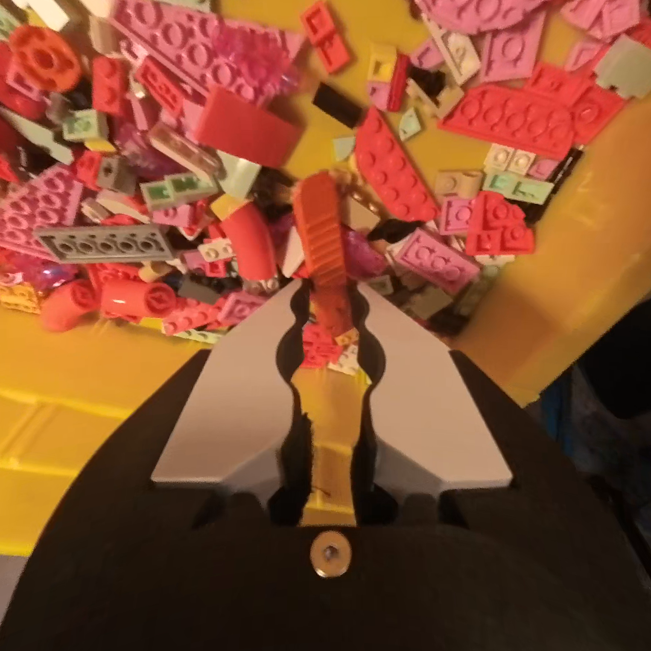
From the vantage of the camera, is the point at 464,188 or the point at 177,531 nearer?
the point at 177,531

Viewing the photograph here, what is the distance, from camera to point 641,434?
1.362 meters

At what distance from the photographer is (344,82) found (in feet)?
0.369

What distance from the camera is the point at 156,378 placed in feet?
0.555

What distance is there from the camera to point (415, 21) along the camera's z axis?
0.331ft

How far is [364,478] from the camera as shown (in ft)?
0.509

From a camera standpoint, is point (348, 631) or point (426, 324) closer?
point (348, 631)

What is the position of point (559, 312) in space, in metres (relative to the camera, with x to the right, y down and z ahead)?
(0.084, -0.005, 0.120)

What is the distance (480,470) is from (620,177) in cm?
10.8

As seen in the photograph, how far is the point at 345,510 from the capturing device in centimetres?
15.3

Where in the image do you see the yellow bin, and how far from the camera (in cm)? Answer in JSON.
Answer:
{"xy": [14, 353], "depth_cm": 15.9}

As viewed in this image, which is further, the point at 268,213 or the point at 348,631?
the point at 268,213

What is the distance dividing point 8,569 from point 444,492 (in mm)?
2766

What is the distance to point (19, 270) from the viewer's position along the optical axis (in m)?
0.158

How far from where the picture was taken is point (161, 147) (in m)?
0.114

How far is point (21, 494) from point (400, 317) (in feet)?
0.481

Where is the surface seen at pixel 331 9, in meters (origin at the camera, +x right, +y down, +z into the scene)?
(0.002, -0.095, 0.100)

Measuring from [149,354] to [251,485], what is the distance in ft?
0.438
